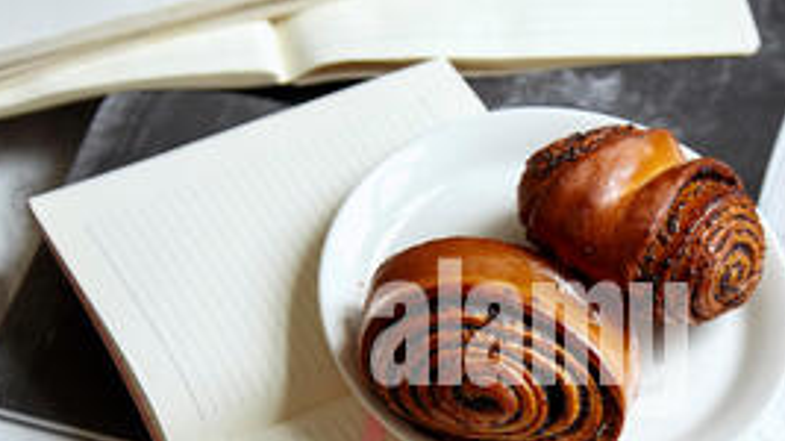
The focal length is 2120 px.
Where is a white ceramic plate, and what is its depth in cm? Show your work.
Pixel: (483, 204)
Edge pixels: (360, 186), (748, 427)
Apparent size = √((748 − 360)² + (427 − 186)²) = 457 px
Actual size ≈ 16.5 cm
Distance = focal length × actual size ÷ apparent size = 2120 × 16.5 ÷ 457 = 76.5 cm
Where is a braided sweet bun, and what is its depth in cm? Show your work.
Pixel: (504, 383)
Edge pixels: (368, 295), (624, 410)
Apparent size = √((624 − 368)² + (410 − 295)²) = 281 px
Actual size ≈ 9.4 cm
Distance = focal length × actual size ÷ apparent size = 2120 × 9.4 ÷ 281 = 70.9 cm
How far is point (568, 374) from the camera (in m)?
0.70
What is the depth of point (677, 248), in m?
0.72
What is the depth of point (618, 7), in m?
0.89
